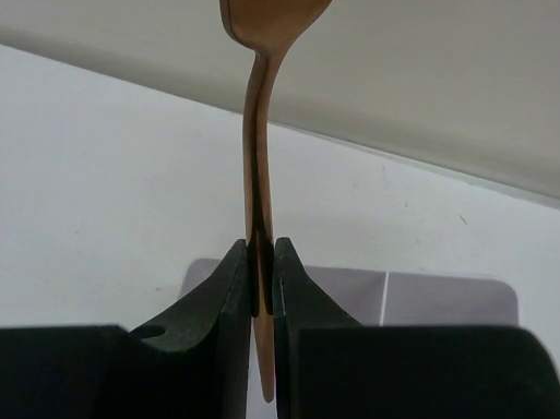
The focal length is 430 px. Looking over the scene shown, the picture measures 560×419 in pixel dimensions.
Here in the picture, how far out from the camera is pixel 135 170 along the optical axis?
0.340 meters

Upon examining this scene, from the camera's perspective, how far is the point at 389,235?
0.325 m

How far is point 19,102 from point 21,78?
28 mm

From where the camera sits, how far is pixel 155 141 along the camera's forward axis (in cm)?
35.3

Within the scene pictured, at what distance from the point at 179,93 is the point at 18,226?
172 mm

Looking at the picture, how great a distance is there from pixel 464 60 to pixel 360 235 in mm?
139

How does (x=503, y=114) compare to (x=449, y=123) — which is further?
(x=449, y=123)

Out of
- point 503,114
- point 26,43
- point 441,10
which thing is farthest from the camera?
point 26,43

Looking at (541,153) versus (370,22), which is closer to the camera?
(370,22)

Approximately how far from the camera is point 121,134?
35.5 cm

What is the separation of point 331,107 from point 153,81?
165 millimetres

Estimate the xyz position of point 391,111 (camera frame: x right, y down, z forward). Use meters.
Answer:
(0.088, -0.077, 0.339)

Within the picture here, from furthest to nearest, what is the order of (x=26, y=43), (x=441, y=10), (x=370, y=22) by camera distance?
(x=26, y=43) → (x=370, y=22) → (x=441, y=10)

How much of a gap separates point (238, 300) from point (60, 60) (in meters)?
0.403

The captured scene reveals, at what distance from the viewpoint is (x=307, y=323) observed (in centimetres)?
7.9

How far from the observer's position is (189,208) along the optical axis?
0.327 m

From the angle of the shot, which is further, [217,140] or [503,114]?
[217,140]

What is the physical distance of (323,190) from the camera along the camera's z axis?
340mm

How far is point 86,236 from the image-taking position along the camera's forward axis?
313 millimetres

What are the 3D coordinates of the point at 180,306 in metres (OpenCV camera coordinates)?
(-0.021, 0.020, 0.090)

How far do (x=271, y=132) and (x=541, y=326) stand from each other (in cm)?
24.8

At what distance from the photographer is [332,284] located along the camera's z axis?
304 mm

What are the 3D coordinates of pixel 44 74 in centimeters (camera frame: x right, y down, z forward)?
(-21.2, -12.1, 38.0)
